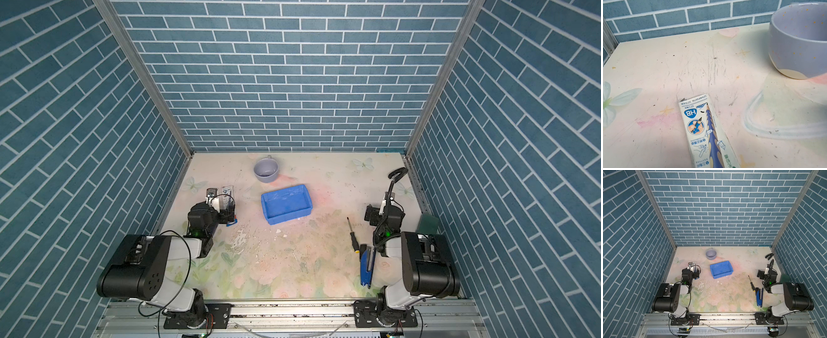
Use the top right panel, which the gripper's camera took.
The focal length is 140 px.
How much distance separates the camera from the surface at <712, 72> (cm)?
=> About 27.8 cm.
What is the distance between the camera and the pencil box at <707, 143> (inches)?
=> The camera is 6.6 in from the pencil box at <707, 143>.
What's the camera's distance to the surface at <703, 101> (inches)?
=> Somewhere near 8.5 in.
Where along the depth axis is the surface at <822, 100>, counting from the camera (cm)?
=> Its depth is about 22.2 cm.
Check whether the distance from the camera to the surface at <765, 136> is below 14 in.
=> yes
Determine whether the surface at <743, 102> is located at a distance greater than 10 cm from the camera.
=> yes
